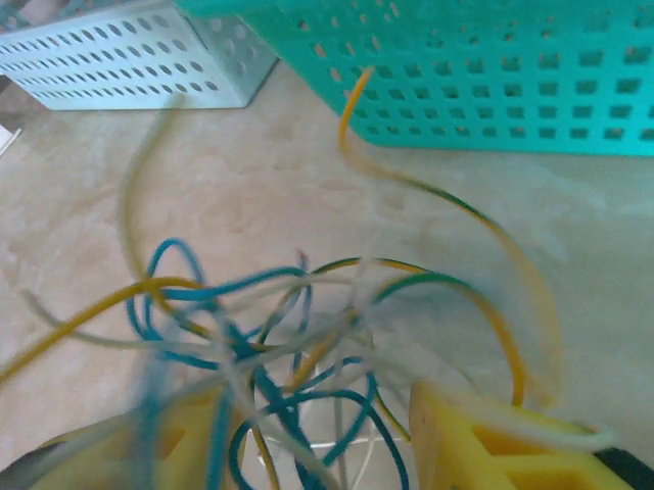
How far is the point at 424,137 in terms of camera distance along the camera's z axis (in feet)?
0.60

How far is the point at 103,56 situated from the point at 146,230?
131 millimetres

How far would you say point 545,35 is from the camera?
109 mm

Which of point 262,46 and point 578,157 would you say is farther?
point 262,46

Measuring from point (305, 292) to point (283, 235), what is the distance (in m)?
0.04

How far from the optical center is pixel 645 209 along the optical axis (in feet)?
0.48

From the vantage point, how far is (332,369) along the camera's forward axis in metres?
0.15

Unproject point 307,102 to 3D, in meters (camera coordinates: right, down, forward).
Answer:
(-0.013, -0.093, 0.254)

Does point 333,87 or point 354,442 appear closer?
point 354,442

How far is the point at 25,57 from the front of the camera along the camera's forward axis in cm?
31.6

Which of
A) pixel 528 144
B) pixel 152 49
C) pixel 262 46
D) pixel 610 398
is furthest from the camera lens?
pixel 262 46

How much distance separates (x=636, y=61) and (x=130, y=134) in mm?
325

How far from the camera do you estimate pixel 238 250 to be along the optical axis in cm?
21.0

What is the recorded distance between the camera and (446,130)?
172mm

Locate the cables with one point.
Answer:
[276, 327]

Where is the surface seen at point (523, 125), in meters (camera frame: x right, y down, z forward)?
(0.075, -0.047, 0.152)

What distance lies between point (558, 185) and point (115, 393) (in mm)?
220

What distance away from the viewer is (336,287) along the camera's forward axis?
0.18 metres
